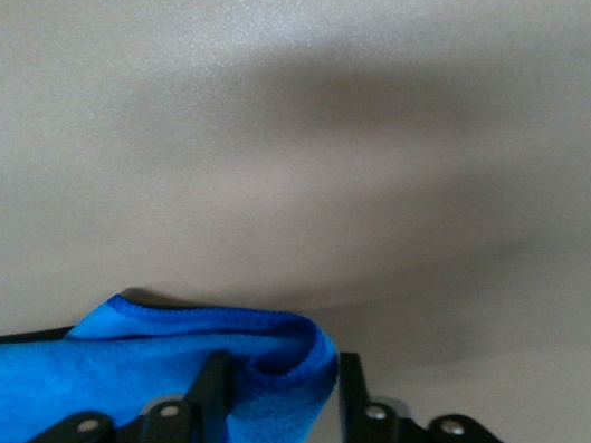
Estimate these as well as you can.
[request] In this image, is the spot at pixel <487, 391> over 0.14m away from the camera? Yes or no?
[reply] yes
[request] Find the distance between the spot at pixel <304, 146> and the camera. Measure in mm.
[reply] 147
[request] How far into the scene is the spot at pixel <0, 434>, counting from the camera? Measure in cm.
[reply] 18.3
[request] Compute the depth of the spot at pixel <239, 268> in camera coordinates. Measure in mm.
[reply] 165
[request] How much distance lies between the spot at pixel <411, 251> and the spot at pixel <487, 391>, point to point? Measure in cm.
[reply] 7.0
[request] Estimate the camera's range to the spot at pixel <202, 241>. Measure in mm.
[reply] 163
